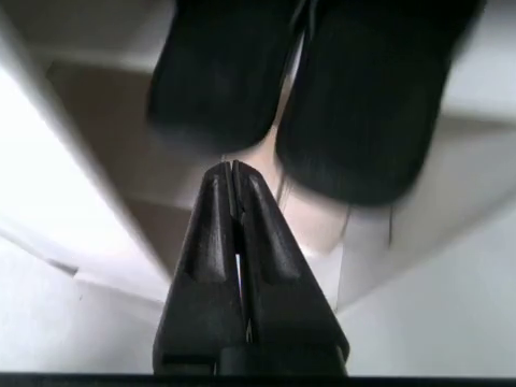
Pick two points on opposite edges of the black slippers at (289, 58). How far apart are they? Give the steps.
True size: about 17.4 cm
Edges: (173, 18), (438, 110)
Size in pixels = sqrt((438 - 173)^2 + (110 - 18)^2) = 281 px
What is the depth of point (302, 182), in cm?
19.9
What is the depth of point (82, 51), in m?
0.267
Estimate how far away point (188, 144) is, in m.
0.213
